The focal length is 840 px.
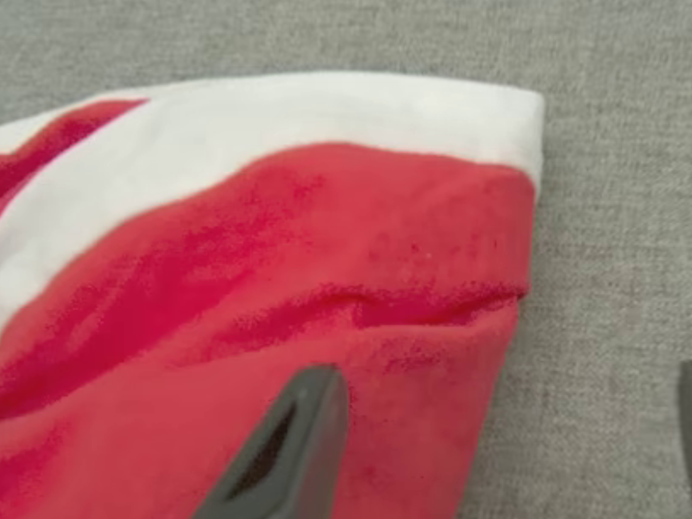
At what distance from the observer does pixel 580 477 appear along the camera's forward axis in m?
0.14

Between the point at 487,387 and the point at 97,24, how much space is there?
0.558ft

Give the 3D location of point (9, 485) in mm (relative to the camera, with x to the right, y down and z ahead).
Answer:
(-53, 36, 139)

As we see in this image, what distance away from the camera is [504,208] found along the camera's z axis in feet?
0.46

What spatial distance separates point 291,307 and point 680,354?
0.228ft

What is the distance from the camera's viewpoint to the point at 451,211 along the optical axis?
13.8 centimetres

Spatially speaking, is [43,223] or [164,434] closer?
[164,434]

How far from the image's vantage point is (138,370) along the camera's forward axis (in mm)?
140

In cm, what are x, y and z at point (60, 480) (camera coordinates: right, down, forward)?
(-4.3, 3.4, 13.2)

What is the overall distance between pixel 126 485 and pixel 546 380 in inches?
2.90

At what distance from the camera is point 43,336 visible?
152 millimetres

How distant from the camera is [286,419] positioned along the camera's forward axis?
97 millimetres

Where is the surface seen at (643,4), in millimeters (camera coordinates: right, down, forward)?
(67, -58, 185)

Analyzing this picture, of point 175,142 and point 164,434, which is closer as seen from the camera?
point 164,434

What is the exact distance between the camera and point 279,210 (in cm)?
14.5

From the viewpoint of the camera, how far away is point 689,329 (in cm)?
14.4

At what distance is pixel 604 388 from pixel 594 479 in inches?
0.66

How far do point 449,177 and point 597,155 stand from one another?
0.04 meters

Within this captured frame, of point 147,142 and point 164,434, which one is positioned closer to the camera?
point 164,434

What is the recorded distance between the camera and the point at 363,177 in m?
0.14

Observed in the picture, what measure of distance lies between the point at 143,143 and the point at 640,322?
98 mm
